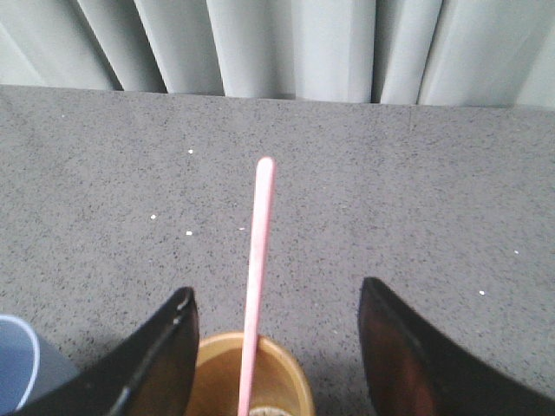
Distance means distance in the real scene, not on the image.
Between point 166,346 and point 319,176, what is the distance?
372 millimetres

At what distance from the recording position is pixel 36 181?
19.24 inches

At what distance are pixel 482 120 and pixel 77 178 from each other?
1.487 ft

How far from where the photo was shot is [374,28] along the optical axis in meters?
0.451

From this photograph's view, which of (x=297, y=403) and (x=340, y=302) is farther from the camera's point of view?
(x=340, y=302)

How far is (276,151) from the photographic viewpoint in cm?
47.6

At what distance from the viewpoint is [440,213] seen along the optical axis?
401mm

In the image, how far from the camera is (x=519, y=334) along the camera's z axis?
0.325 metres

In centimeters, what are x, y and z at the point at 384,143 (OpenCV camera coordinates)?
(11.9, -5.9, 46.4)

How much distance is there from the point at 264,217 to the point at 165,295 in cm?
24.8

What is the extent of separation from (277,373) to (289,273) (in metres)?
0.161

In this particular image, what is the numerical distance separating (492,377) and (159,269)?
14.14 inches

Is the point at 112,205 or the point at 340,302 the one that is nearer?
the point at 340,302

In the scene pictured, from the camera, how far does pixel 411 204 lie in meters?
0.411

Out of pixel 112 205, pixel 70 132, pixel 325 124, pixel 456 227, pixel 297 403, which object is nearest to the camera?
pixel 297 403

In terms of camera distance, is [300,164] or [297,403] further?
[300,164]

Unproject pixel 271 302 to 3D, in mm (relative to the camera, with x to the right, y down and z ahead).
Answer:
(-3, 89, 363)

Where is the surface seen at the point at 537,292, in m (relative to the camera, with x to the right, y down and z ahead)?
(0.209, 0.076, 0.344)

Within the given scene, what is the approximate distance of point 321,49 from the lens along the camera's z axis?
0.476 meters

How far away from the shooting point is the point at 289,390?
0.715 ft

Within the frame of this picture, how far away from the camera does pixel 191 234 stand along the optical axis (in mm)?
418

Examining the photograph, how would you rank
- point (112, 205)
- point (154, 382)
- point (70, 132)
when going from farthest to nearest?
point (70, 132)
point (112, 205)
point (154, 382)

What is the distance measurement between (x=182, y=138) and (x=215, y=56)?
126mm
